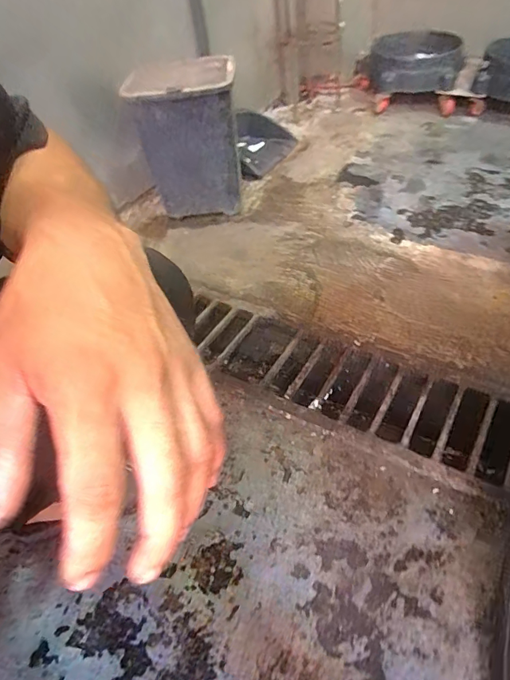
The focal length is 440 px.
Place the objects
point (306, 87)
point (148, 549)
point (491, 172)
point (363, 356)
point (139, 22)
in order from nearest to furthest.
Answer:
point (148, 549)
point (363, 356)
point (139, 22)
point (491, 172)
point (306, 87)

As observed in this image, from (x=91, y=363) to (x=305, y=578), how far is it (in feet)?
1.615

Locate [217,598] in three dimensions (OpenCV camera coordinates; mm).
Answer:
(-46, 322, 548)

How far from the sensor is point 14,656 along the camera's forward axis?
0.520 metres

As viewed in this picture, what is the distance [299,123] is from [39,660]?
148.7cm

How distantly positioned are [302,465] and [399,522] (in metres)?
0.154

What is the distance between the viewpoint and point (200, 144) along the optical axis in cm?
99.7

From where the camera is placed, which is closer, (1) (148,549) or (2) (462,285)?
(1) (148,549)

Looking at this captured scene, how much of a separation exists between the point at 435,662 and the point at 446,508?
18.1 centimetres

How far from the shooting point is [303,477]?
64.1cm

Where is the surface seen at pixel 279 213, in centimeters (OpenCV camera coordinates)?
(6.5, -31.8, 112.1)

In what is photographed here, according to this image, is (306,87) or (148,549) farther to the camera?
(306,87)

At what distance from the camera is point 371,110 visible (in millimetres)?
1438

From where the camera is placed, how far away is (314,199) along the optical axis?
1.141m

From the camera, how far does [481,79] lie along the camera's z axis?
1309 mm

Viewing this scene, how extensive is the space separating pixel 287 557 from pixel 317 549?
0.135 feet

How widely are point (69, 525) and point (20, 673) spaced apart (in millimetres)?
503

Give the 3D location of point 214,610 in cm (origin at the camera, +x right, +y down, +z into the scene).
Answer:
(-4.8, 33.1, 53.9)

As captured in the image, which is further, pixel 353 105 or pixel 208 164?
pixel 353 105

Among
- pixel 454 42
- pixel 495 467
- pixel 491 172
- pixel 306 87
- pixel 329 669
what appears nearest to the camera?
pixel 329 669

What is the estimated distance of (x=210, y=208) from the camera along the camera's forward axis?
3.608ft

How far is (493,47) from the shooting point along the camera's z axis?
4.635 ft

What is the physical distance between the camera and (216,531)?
0.603 meters
